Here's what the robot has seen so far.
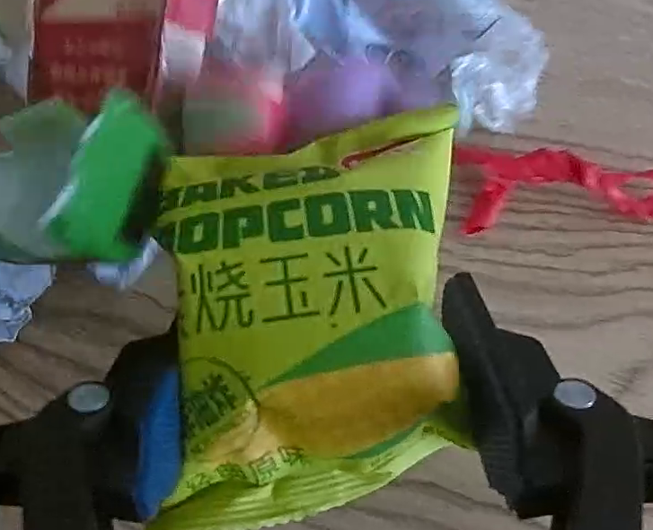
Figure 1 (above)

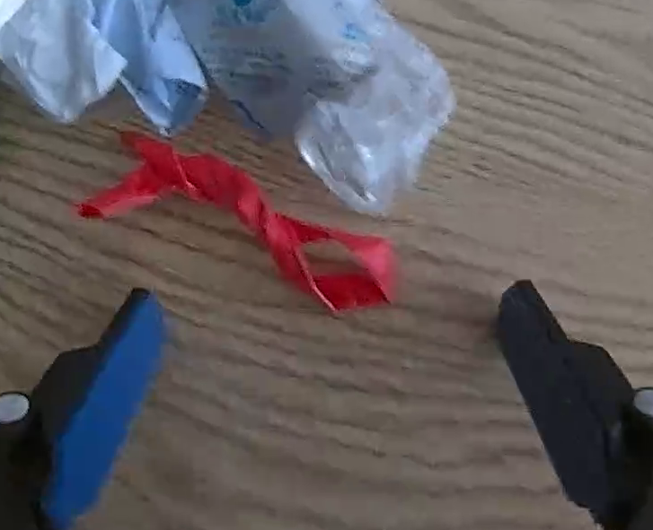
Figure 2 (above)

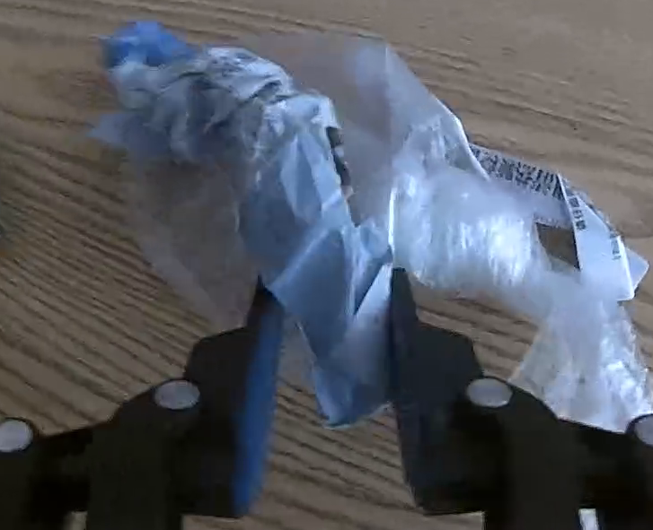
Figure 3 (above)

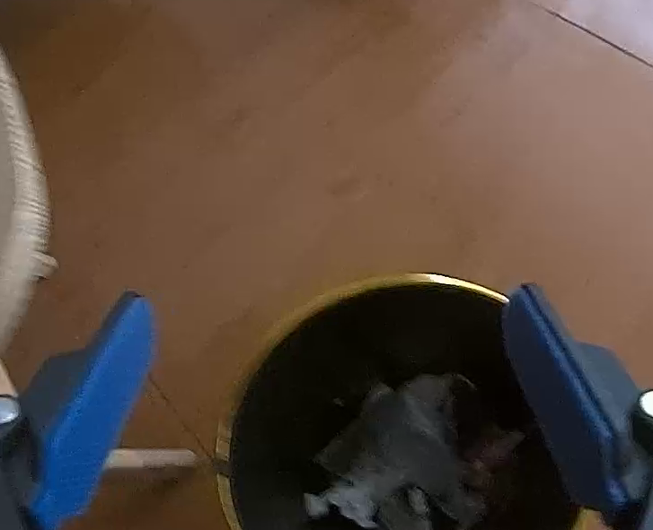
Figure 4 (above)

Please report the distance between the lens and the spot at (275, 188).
It's 29.6 inches away.

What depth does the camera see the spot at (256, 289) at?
27.3 inches or so.

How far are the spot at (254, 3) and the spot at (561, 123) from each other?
approx 23.6 inches

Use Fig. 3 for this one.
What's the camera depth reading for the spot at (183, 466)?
2.9 inches or so.

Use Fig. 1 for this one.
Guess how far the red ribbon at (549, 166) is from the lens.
6.3 inches.

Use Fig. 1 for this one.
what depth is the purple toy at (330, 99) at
That's 5.5 inches.

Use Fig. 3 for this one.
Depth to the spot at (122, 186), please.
Estimated at 6.3 inches.

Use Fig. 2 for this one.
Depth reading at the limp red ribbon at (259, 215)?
5.3 inches.

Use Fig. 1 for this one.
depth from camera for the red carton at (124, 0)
Roughly 5.6 inches from the viewpoint.

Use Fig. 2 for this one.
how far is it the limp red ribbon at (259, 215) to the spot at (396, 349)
They're about 1.8 inches apart.

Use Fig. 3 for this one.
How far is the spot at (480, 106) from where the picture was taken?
The depth is 6.8 inches.

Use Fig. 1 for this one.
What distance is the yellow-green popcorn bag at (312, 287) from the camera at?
The camera is 3.7 inches from the yellow-green popcorn bag at (312, 287).

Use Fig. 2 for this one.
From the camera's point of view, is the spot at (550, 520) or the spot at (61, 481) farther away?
The farther one is the spot at (550, 520).

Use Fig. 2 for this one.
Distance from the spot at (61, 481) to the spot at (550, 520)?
Close to 3.9 inches.

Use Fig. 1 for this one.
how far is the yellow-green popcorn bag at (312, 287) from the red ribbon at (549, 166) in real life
~4.1 inches

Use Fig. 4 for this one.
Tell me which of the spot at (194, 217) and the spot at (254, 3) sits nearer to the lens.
I'd say the spot at (194, 217).

